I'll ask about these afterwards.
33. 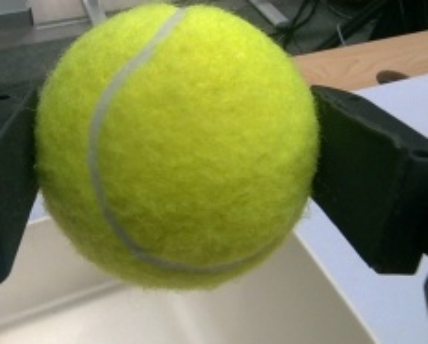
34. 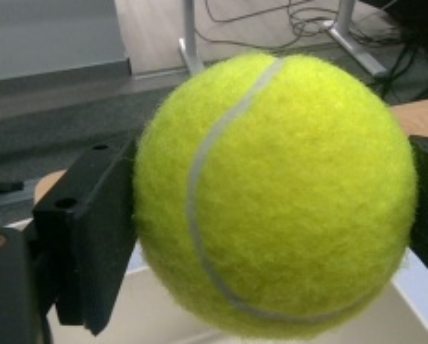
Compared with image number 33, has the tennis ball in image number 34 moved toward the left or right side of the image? right
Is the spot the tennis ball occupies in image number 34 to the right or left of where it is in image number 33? right
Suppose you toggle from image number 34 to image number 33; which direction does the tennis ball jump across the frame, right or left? left
